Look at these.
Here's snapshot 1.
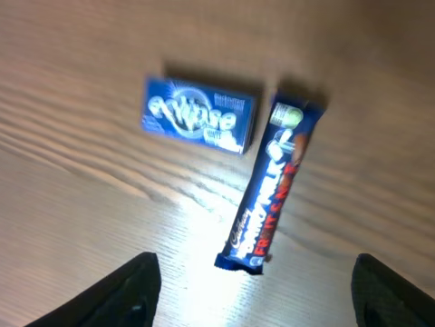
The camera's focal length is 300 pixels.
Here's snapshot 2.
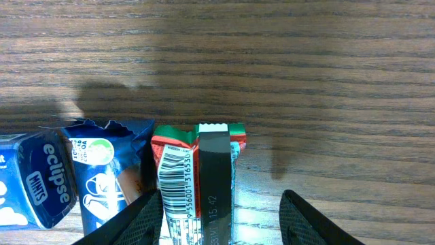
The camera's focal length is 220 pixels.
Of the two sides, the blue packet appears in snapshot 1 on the right.
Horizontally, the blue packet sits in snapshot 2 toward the left.
